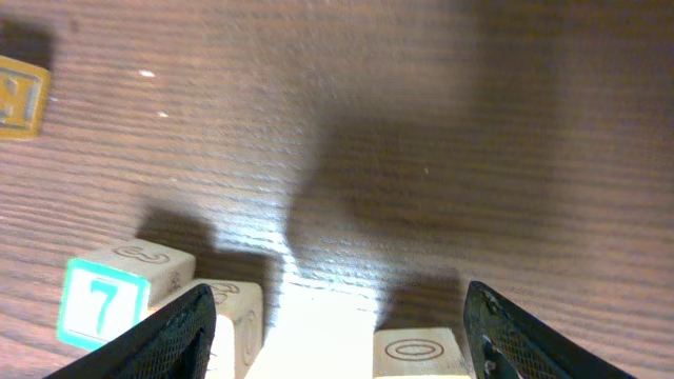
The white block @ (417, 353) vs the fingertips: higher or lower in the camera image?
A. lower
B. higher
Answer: A. lower
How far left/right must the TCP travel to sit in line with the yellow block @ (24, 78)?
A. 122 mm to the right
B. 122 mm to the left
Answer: B. 122 mm to the left
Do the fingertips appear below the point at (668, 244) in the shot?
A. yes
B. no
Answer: A. yes
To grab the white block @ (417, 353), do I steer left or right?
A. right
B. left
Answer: A. right
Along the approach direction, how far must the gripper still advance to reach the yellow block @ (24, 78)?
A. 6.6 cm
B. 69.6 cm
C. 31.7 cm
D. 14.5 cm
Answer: A. 6.6 cm
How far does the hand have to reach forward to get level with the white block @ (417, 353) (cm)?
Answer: 1.1 cm
